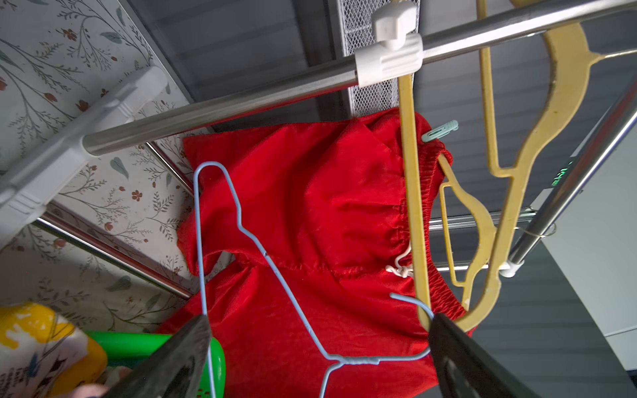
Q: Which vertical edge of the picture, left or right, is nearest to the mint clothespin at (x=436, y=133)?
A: right
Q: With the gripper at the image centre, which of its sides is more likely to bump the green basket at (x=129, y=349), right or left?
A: left
